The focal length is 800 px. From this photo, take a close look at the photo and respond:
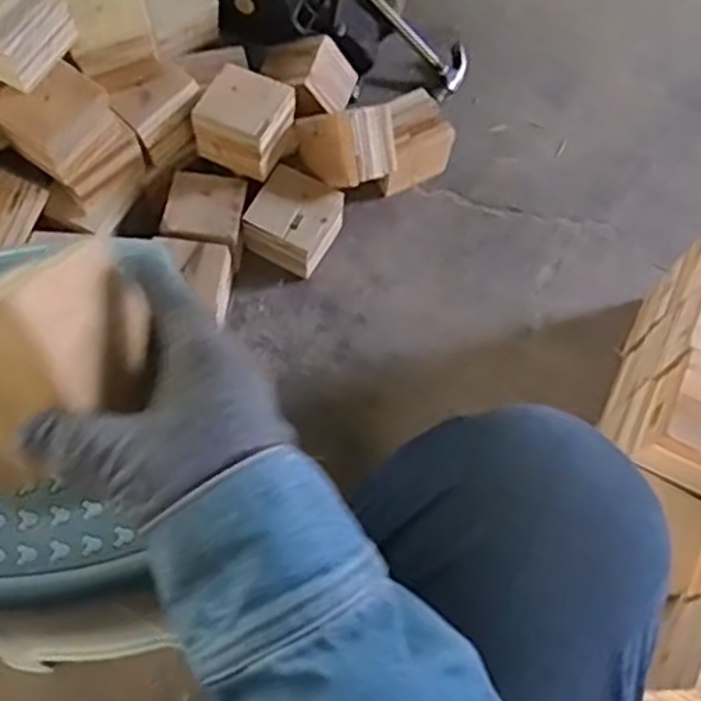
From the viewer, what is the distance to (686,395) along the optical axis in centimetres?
72.1

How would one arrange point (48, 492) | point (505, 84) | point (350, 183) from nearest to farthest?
point (48, 492) → point (350, 183) → point (505, 84)

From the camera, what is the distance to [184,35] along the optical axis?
3.390 ft

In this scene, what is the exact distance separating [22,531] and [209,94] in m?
0.577

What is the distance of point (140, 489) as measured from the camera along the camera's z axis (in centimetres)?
33.9

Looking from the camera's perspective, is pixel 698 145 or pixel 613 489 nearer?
pixel 613 489

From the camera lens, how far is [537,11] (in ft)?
4.093

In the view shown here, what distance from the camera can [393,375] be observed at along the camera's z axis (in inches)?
37.95

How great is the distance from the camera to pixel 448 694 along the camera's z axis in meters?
0.341

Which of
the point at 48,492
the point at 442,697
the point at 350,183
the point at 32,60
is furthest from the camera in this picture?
the point at 350,183

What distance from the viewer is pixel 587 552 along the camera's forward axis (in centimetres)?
41.4

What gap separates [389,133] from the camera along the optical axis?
0.986 meters

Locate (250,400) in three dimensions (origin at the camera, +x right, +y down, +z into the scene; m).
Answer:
(-0.046, 0.023, 0.368)

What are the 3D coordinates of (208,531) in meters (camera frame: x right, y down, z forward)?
(-0.060, 0.076, 0.335)

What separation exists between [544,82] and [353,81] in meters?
0.300

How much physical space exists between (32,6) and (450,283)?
57.3cm

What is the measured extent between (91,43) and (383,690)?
79.0 centimetres

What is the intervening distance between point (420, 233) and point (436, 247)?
0.029 meters

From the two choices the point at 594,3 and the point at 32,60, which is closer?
the point at 32,60

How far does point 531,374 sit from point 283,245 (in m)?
0.335

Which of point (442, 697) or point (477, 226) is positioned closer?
point (442, 697)

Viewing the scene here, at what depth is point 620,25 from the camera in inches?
48.94

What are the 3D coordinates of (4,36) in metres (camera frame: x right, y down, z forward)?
(-0.352, -0.320, 0.793)
